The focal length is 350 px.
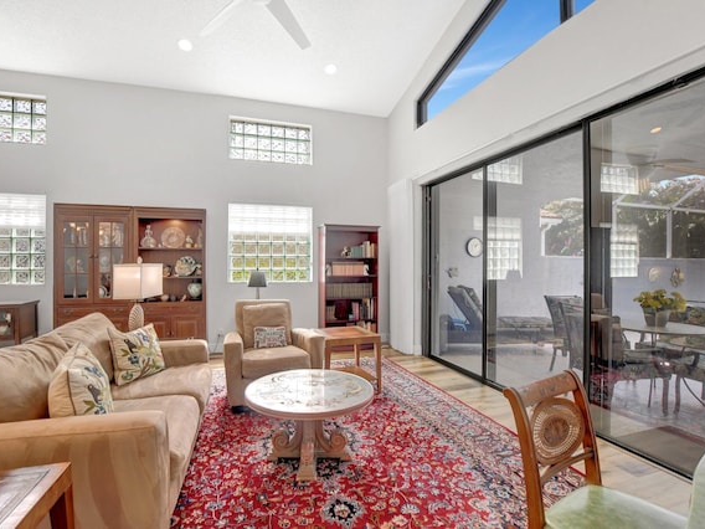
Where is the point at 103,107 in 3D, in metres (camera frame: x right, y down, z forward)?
(-3.30, -2.08, 4.58)

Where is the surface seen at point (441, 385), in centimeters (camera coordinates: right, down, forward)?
(93, 128, 378)

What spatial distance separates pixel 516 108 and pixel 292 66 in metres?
2.81

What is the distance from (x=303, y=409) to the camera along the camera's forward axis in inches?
79.7

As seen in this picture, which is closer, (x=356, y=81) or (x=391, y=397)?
(x=391, y=397)

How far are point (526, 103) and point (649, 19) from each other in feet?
3.14

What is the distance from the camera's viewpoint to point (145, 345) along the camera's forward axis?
2.70 metres

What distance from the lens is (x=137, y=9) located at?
3.53 meters

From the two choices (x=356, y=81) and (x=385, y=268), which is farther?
(x=385, y=268)

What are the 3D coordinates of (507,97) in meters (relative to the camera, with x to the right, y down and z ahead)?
(1.43, -1.55, 3.33)

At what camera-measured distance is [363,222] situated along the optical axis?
5.69 meters

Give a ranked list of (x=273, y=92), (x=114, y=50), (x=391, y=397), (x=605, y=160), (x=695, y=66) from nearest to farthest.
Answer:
(x=695, y=66) < (x=605, y=160) < (x=391, y=397) < (x=114, y=50) < (x=273, y=92)

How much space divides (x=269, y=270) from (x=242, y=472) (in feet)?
11.3

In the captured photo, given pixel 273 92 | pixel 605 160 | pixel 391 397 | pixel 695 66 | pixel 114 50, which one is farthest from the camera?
pixel 273 92

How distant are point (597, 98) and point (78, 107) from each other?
570cm

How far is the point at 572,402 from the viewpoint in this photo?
1.26 m

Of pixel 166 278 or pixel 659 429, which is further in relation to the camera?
pixel 166 278

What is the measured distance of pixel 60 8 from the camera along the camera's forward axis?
345cm

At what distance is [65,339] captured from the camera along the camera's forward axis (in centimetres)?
214

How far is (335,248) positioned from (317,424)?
141 inches

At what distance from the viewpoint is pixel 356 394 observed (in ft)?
7.43

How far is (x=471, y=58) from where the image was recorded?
404 centimetres

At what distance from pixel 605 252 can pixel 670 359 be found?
782 millimetres
